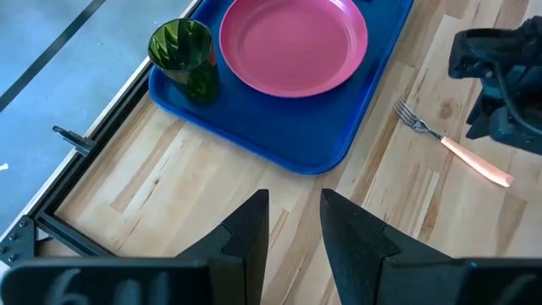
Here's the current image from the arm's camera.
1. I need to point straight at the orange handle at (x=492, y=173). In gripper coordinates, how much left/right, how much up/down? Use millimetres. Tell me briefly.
You'd move 325 millimetres to the right and 113 millimetres down.
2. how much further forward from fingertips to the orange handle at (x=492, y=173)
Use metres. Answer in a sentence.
Depth-wise, along the approach, the orange handle at (x=492, y=173) lies in front of the fingers by 0.286 metres.
